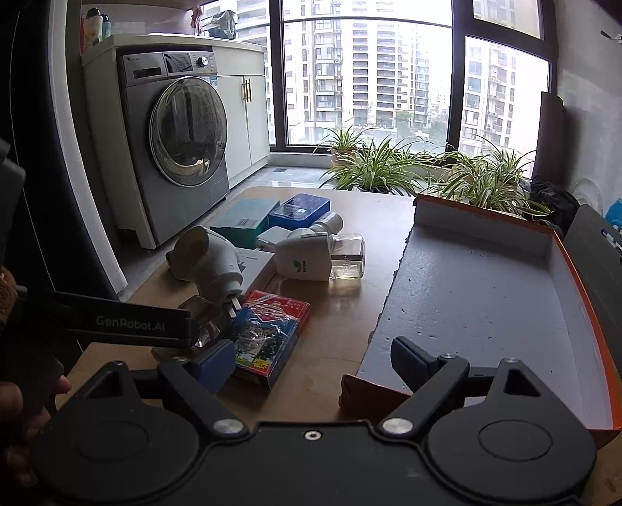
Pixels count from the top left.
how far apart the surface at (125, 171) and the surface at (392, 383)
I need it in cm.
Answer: 110.8 centimeters
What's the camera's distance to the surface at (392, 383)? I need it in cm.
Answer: 20.6 centimeters
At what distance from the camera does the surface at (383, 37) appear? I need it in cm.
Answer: 134.1 centimeters
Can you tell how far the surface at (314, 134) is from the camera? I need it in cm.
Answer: 187.3 centimeters
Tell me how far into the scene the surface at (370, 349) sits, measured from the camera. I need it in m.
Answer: 0.236 meters
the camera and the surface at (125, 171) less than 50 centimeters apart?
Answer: no
